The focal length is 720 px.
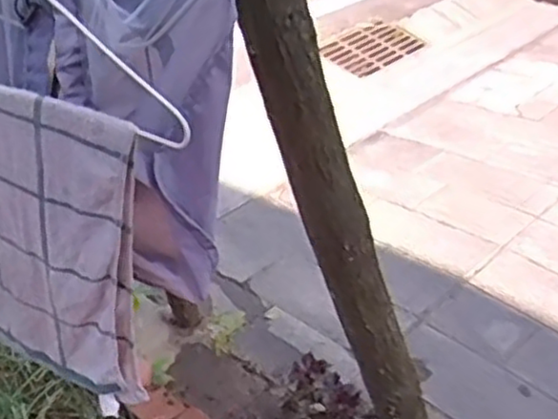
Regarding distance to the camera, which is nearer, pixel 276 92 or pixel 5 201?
pixel 5 201

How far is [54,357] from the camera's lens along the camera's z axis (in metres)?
0.722

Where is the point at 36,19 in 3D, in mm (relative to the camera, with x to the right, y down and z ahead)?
(-201, -157, 578)

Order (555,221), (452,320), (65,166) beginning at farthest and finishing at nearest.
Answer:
(555,221) > (452,320) > (65,166)

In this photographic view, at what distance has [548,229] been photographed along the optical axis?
2.462 metres

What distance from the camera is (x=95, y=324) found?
0.665m

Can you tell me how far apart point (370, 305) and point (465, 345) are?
1043mm

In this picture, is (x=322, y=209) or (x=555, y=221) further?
(x=555, y=221)

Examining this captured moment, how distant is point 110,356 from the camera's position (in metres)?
0.673

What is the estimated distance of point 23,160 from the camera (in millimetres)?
575

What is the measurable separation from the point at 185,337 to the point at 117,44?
58.88 inches

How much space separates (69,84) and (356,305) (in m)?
0.604

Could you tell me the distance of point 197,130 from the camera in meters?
0.589

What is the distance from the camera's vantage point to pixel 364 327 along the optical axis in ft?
3.586

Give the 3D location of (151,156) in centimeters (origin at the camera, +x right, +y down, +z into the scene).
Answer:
(-10.9, -4.5, 60.0)

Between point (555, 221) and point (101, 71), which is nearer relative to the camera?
point (101, 71)

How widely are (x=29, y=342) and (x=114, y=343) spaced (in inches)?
5.09

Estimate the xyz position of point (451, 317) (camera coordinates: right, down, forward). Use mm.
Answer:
(477, 301, 2094)

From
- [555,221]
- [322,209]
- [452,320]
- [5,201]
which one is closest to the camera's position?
[5,201]

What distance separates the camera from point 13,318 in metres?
0.730

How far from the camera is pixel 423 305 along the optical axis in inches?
83.32

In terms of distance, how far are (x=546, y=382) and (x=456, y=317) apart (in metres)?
0.285

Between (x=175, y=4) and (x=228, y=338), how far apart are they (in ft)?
4.774
